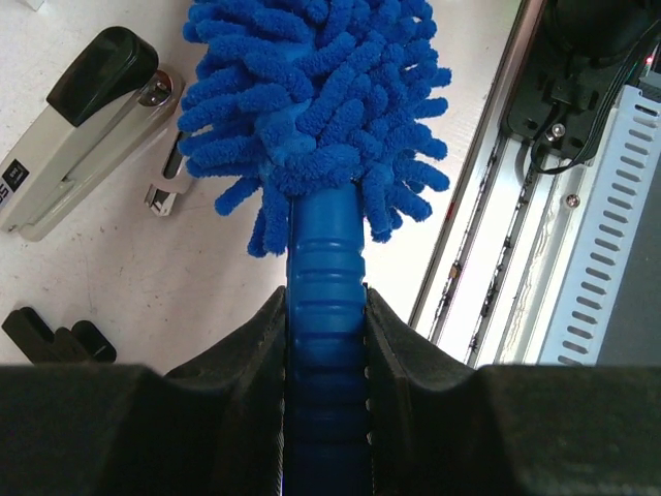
Pick the farther one: the point at (228,84) or the point at (644,198).
[A] the point at (228,84)
[B] the point at (644,198)
Answer: B
What distance separates the point at (537,92) from the camera?
[A] 0.292 metres
[B] 0.134 metres
[C] 0.062 metres
Answer: A
Judging by depth only, is the point at (115,143) nearer to the viewer than the point at (242,134)?
[A] Yes
[B] No
Answer: B
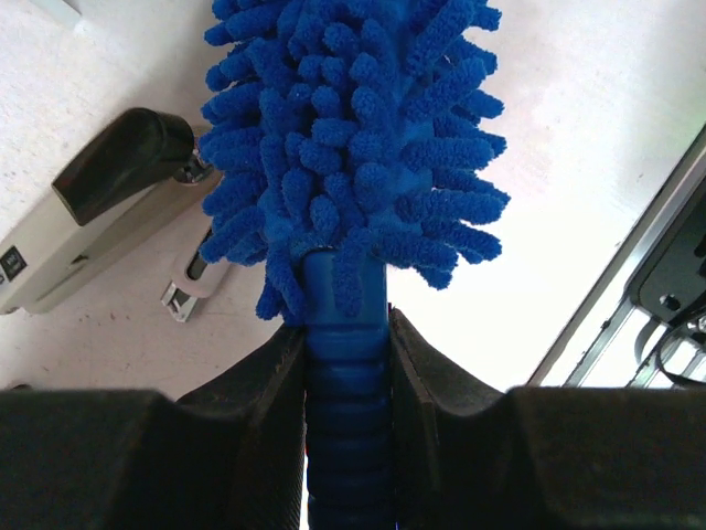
Pick the farther one: the point at (404,20) or the point at (113,181).
[A] the point at (113,181)
[B] the point at (404,20)
Answer: A
What distance separates the point at (162,71) from the camera?
[A] 0.544 metres
[B] 0.248 metres
[C] 0.367 metres
Answer: B
Judging by depth only, is the point at (564,470) nearer to the viewer than the point at (466,374)?
[A] Yes
[B] No
Answer: A
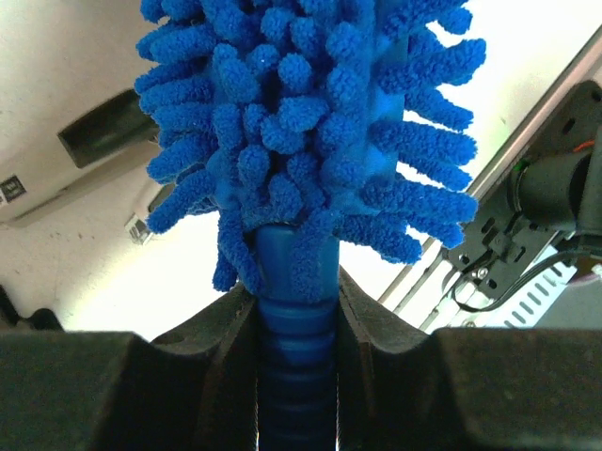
What distance separates the point at (253,239) from the camera?
[A] 0.104 metres
[B] 0.060 metres
[C] 0.035 metres
[D] 0.180 metres
Answer: A
Judging by depth only, is the point at (87,116) nearer to the viewer than the point at (23,98)?
[A] No
[B] Yes
Answer: B
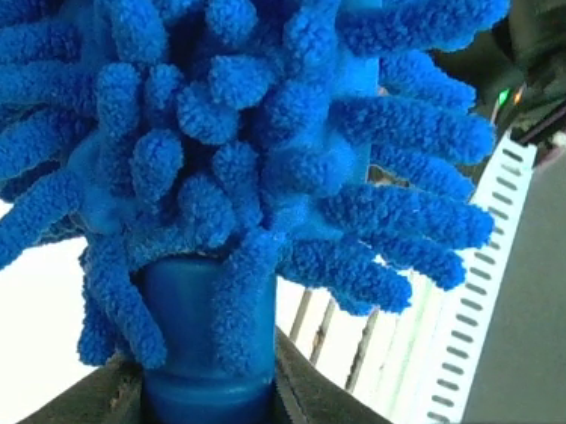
What distance separates the point at (542,415) from the camera?
[A] 0.419 metres
[B] 0.260 metres
[C] 0.161 metres
[D] 0.678 metres
Answer: A
